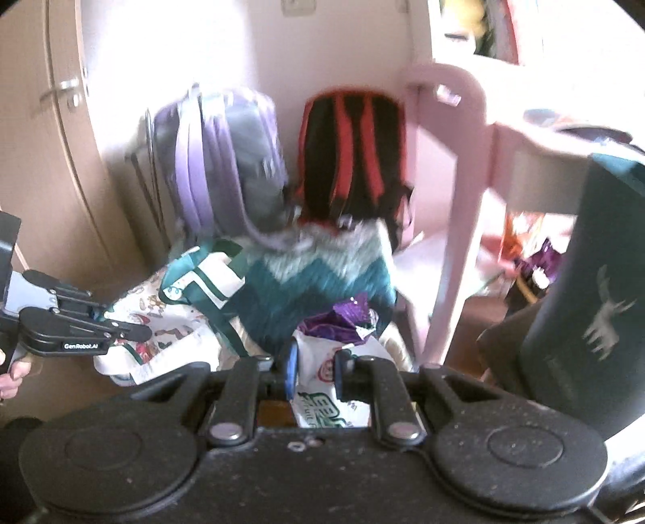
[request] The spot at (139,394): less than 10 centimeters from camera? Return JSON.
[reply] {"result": true}
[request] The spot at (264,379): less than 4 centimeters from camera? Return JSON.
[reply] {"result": false}
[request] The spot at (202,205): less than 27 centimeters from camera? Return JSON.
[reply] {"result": false}
